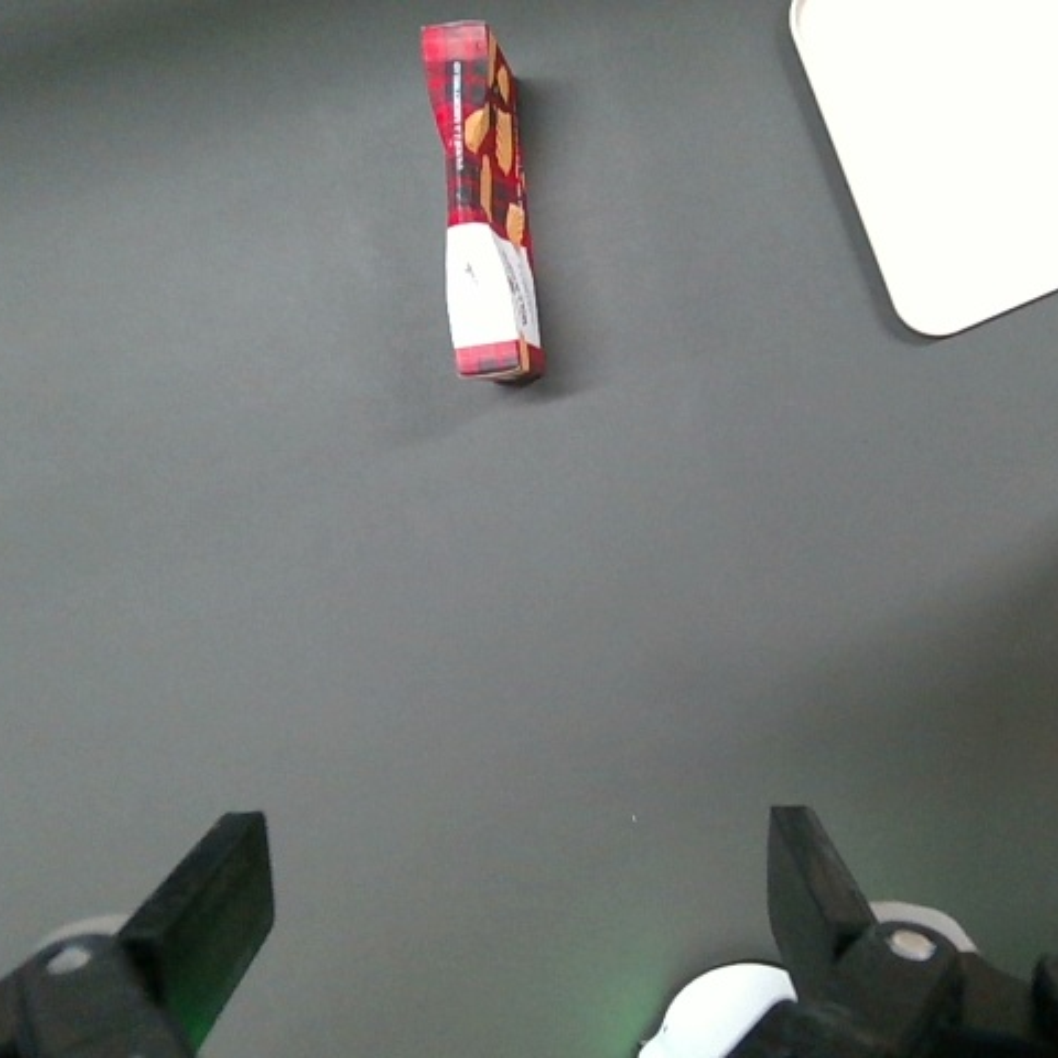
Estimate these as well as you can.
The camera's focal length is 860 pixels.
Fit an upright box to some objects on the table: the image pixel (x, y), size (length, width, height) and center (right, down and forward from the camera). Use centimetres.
1. red snack box: [492, 305]; [21.5, 5.2, 9.2]; [-2.6, -20.9, 58.3] cm

